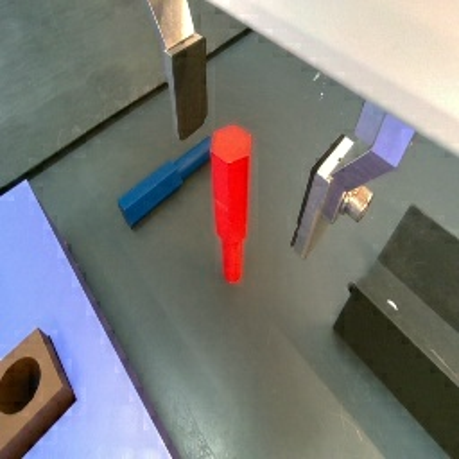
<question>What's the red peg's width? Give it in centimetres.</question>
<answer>1.9 cm</answer>
